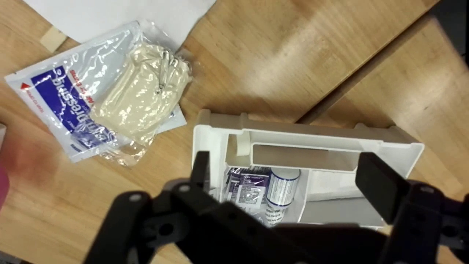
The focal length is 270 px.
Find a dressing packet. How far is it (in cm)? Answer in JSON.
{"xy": [59, 95], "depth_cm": 25.5}
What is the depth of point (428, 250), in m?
0.074
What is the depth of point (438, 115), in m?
0.296
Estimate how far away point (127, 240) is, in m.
0.084
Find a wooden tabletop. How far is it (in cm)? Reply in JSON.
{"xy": [253, 66], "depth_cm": 25.8}
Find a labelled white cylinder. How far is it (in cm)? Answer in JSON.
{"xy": [283, 187], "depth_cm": 29.2}
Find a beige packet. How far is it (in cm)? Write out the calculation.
Location: (139, 95)
Endpoints: (119, 77), (171, 112)
Size in pixels = sqrt((171 - 119)**2 + (112 - 77)**2) = 63 px
Actual size ~ 5.5 cm
Distance from the camera = focal length * actual size / size in pixels = 270 * 5.5 / 63 = 23.6 cm
